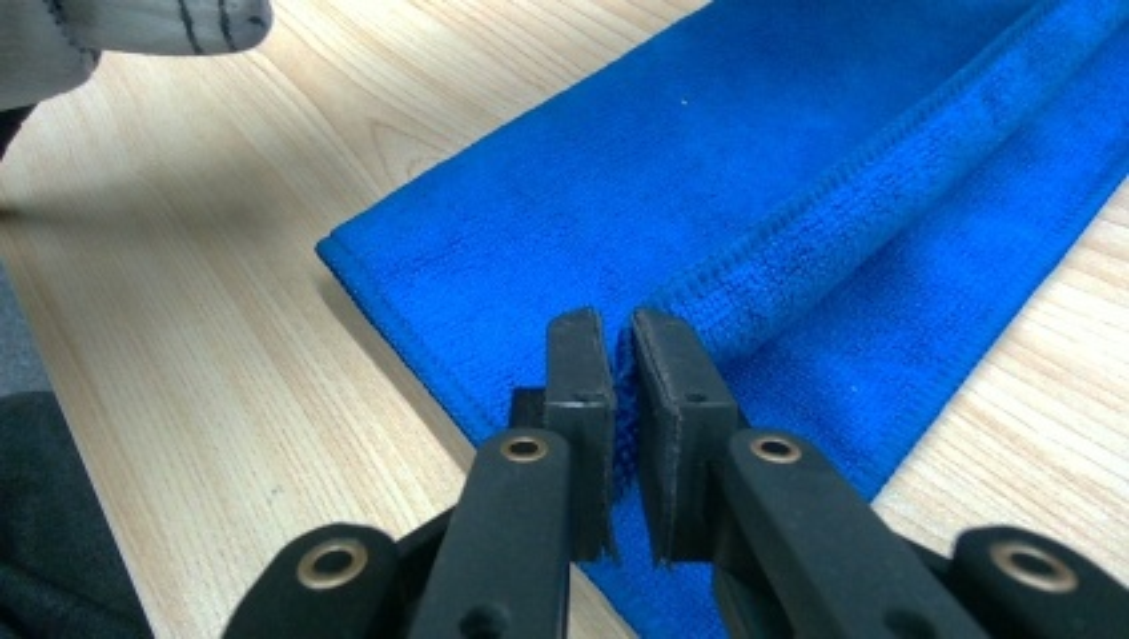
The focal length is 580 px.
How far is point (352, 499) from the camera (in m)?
0.145
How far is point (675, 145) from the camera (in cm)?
19.3
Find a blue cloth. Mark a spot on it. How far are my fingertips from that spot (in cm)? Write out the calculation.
Where the fingertips would meet: at (609, 352), depth ~ 11.2 cm
Blue cloth: at (794, 113), depth ~ 19.9 cm
Forward = object depth - fingertip depth = 19.9 - 11.2 = 8.7 cm
Right of the fingertips ~ 7.1 cm
Down from the fingertips ~ -7.8 cm
Distance = sqrt(forward**2 + right**2 + down**2) = sqrt(8.7**2 + 7.1**2 + (-7.8)**2) = 13.7 cm
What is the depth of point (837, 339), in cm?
14.7
